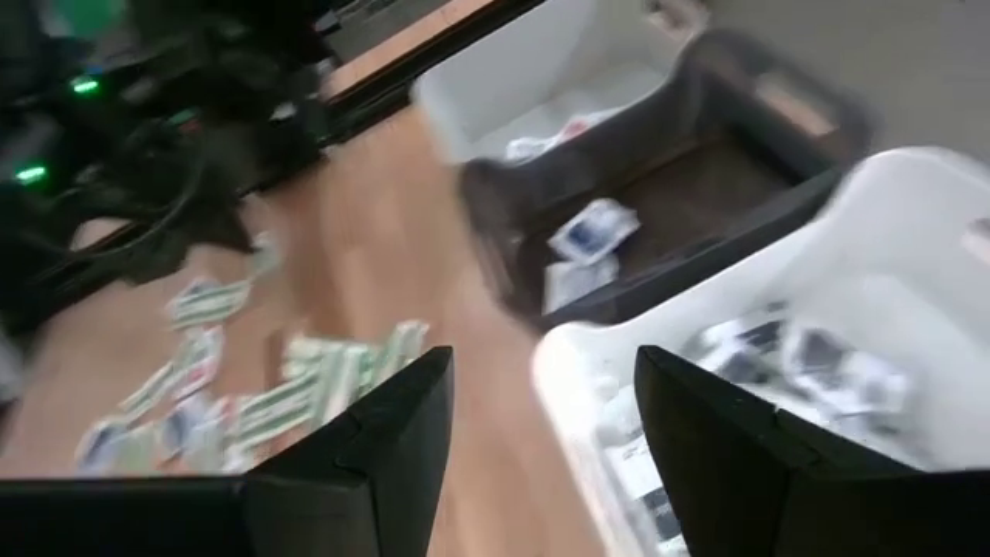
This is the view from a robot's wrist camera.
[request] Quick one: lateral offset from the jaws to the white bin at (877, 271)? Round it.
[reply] right 18 cm
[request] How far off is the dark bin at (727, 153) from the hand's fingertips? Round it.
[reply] 30 cm
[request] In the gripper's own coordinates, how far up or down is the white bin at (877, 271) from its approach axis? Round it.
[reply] down 3 cm
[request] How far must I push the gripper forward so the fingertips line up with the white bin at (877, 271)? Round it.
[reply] 15 cm
